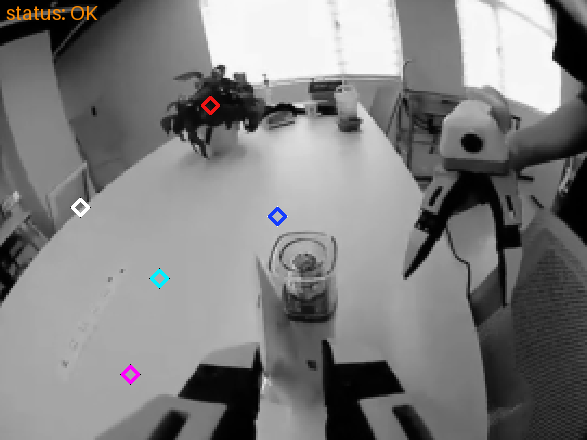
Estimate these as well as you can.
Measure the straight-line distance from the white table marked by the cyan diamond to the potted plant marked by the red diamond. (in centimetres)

58.3 cm

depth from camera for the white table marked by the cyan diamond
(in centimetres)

36.0 cm

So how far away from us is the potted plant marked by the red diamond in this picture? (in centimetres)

69.0 cm

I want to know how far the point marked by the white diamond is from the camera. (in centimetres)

86.6 cm

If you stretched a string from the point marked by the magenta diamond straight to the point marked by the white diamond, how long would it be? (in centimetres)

111.9 cm

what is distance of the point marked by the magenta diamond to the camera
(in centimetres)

21.4 cm

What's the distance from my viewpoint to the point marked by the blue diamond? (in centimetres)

46.9 cm

